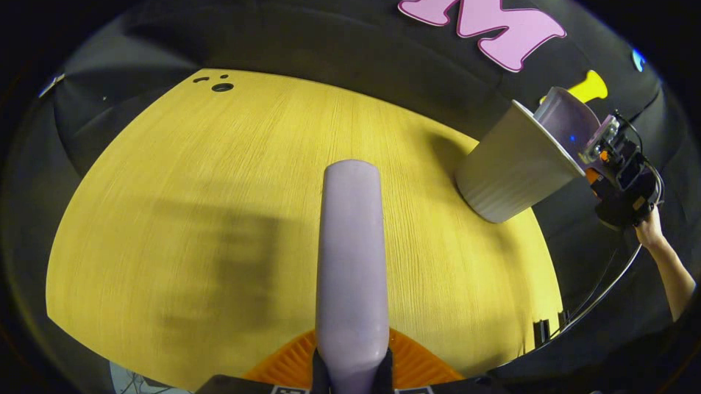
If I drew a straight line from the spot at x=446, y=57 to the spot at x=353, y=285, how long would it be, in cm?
59.2 cm
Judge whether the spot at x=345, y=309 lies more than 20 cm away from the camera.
no
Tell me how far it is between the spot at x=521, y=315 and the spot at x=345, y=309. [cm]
47.7 cm
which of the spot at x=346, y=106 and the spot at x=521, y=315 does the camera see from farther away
the spot at x=346, y=106
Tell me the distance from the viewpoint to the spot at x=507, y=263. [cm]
40.4 cm
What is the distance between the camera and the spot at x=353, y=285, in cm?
10.8 cm
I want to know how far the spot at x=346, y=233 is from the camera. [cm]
12.5 cm
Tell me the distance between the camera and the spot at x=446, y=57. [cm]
43.8 cm
